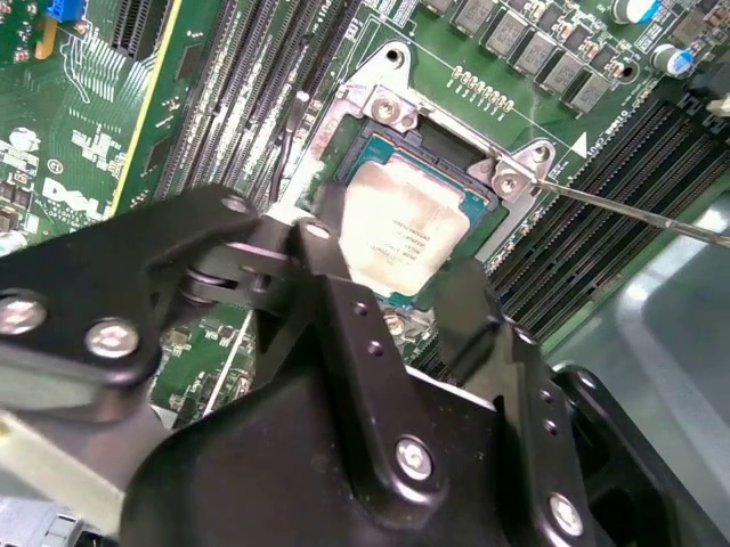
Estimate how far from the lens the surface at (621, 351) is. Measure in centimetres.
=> Approximately 16.4cm.
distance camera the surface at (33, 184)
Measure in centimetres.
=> Close to 15.8cm.
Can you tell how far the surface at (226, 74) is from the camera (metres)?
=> I'd estimate 0.134m.
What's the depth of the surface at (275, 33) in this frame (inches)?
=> 5.1in.
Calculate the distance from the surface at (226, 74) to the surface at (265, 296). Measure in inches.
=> Roughly 2.9in in a straight line.
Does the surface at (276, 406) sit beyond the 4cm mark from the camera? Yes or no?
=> yes
